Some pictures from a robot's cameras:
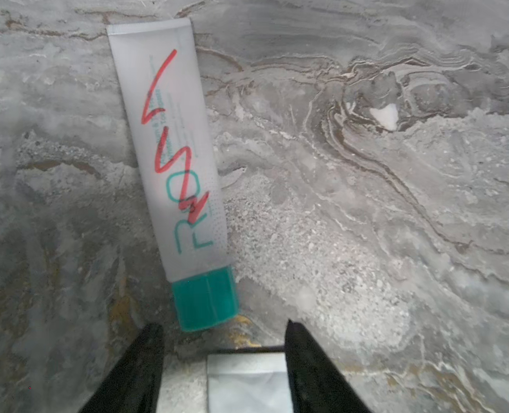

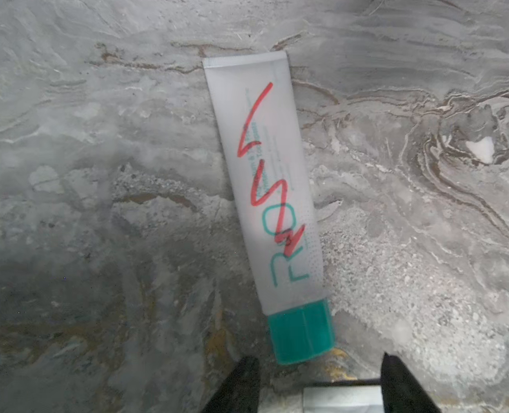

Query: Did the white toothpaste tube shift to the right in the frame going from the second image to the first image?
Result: no
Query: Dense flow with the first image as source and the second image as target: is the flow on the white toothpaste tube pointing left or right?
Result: right
